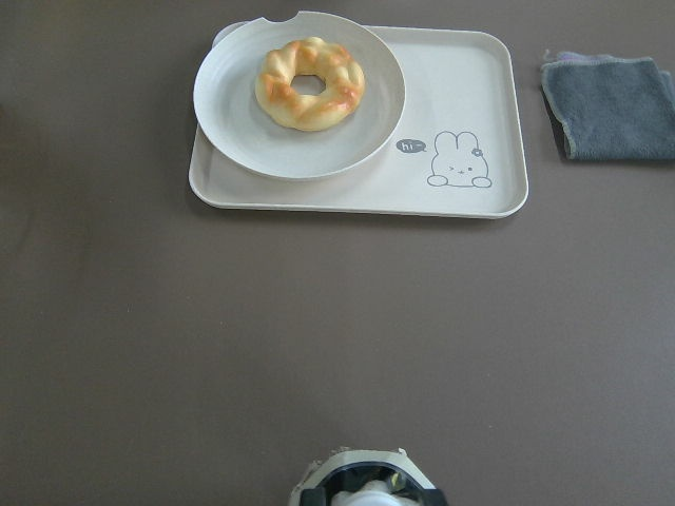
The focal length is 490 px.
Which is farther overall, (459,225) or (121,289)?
(459,225)

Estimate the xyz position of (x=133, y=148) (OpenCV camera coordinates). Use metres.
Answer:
(-0.194, -0.102, 0.465)

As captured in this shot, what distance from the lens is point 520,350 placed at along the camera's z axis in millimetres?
396

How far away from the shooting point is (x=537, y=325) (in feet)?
1.329

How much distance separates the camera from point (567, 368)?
15.41 inches

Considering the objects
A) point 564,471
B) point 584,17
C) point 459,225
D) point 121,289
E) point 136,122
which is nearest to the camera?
point 564,471

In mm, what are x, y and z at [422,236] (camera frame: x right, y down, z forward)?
(75, -17, 435)

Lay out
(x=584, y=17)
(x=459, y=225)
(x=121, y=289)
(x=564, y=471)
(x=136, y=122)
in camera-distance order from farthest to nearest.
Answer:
(x=584, y=17) → (x=136, y=122) → (x=459, y=225) → (x=121, y=289) → (x=564, y=471)

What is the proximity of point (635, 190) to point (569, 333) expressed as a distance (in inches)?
6.44

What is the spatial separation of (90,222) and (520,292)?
14.93 inches

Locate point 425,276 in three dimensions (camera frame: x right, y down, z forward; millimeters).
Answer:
(75, 18, 420)

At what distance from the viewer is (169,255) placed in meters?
0.423

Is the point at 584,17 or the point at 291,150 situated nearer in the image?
the point at 291,150

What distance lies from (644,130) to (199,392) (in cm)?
47.5

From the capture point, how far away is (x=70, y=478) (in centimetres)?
35.3

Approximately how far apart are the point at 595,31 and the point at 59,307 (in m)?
0.604

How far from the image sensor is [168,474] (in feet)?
1.167

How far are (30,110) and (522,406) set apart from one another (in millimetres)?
526

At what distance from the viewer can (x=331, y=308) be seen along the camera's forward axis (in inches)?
16.04

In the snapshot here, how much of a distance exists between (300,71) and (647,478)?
1.489 ft

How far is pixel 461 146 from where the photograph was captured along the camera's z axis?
1.551 feet

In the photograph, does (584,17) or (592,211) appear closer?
(592,211)

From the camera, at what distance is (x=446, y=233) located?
0.437m
